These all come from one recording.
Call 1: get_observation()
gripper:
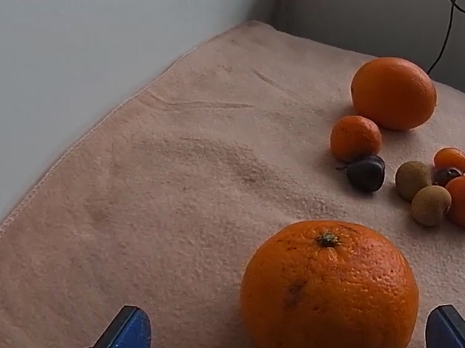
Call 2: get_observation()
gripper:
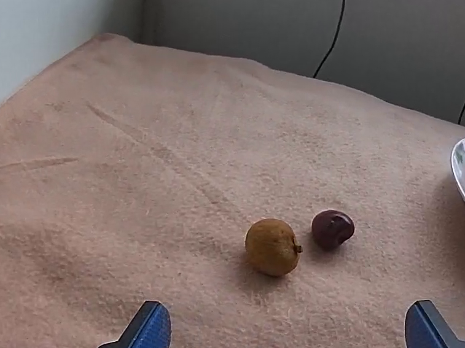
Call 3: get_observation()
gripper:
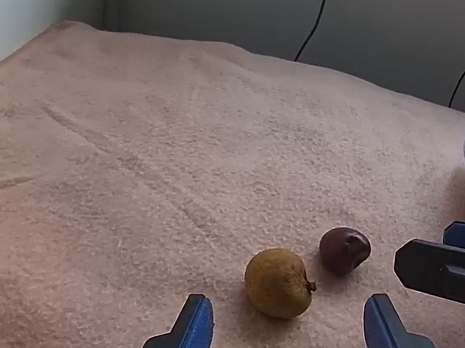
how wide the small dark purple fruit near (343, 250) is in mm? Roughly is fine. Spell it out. Twenty-five millimetres.
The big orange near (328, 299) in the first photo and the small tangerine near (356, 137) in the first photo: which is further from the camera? The small tangerine.
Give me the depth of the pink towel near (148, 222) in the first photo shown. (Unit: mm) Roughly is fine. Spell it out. One hundred ninety-five millimetres.
